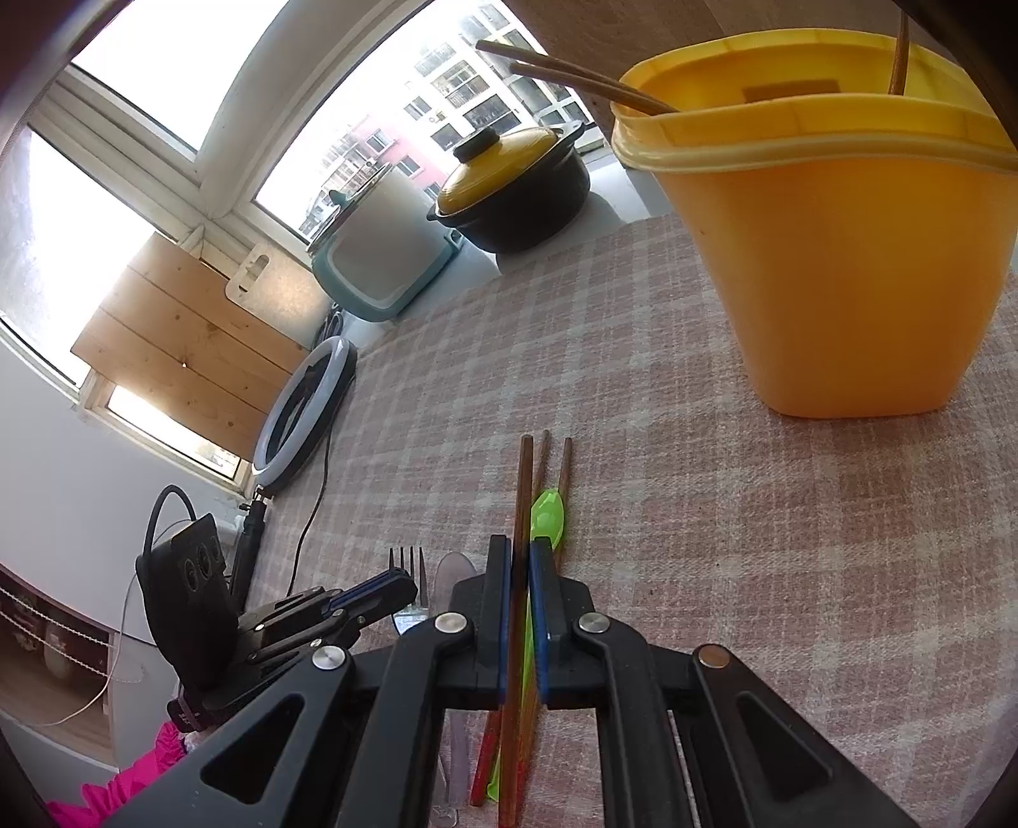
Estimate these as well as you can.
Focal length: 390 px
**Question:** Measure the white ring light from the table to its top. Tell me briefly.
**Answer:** The white ring light rises 36 mm from the table.

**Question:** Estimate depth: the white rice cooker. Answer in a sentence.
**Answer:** The distance from the camera to the white rice cooker is 408 mm.

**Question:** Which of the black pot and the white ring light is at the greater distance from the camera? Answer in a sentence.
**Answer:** Between the black pot and the white ring light, the greater distance from the camera belongs to the white ring light.

